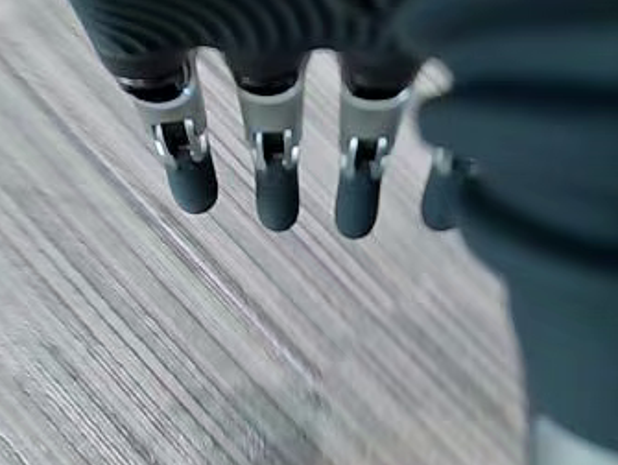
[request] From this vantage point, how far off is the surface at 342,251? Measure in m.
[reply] about 0.501 m
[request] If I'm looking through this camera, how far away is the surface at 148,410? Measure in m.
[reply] about 0.458 m
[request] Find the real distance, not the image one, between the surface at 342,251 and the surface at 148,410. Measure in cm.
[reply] about 20.4 cm
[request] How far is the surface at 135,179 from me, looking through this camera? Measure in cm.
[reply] about 52.4 cm
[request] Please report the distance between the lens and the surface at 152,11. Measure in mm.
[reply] about 75 mm
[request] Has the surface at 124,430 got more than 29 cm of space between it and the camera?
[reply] yes
